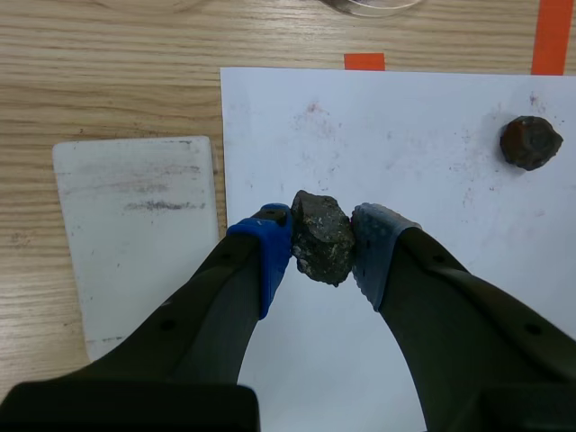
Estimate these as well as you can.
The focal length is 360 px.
Question: depth from camera for the smudged white tile at (136, 234)
Use centimetres. A rough figure will do. Don't use digits.
Answer: Sixteen centimetres

Question: What's the distance from my viewpoint to the white paper sheet at (432, 135) (centimetres)? A rough figure will do. Don't use digits.
Answer: Eighteen centimetres

Question: What's the camera's distance to the spot at (58, 265) (centimetres)? A rough figure will do. Don't use digits.
Answer: Sixteen centimetres

Question: distance camera the spot at (543, 310)
Use centimetres. A rough figure will do. Don't use digits.
Answer: Twenty-two centimetres

Question: closer to camera: the spot at (207, 271) or the spot at (498, 338)?
Answer: The spot at (498, 338)

Question: distance from camera to the spot at (225, 319) (centimetres)? A rough figure will do. Don't use digits.
Answer: Nine centimetres

